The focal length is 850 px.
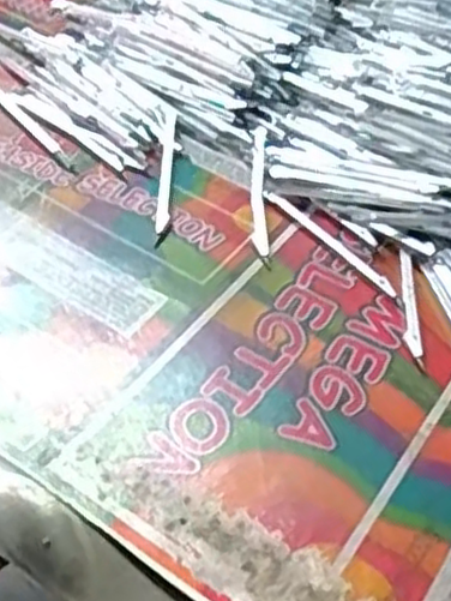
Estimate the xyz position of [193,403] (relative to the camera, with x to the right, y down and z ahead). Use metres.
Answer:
(-0.013, 0.041, 0.341)

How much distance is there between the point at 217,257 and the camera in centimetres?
40.1

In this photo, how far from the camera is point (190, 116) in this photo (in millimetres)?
461

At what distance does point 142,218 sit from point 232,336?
0.271 feet

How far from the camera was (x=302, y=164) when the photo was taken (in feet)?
1.425

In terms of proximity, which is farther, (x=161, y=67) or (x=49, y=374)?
(x=161, y=67)

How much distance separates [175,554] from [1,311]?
137 mm

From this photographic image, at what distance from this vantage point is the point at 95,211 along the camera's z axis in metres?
0.418

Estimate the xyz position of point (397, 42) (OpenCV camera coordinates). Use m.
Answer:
(0.097, -0.145, 0.473)

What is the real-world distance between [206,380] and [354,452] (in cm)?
6.6

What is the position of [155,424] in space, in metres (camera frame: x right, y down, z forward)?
(-0.027, 0.048, 0.333)

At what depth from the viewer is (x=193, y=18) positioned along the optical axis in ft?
1.601

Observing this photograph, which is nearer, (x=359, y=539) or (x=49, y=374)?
(x=359, y=539)

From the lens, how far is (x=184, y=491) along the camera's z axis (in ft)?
1.028

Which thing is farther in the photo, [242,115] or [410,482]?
[242,115]

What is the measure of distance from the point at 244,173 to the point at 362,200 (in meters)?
0.066

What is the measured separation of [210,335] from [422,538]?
0.121 m

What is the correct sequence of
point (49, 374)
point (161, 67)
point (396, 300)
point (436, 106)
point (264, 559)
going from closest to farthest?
point (264, 559), point (49, 374), point (396, 300), point (436, 106), point (161, 67)

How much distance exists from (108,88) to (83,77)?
0.015m

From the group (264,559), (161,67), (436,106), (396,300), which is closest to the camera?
(264,559)

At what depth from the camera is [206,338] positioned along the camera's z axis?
14.43 inches

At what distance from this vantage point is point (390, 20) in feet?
1.641

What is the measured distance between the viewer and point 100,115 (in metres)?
0.457
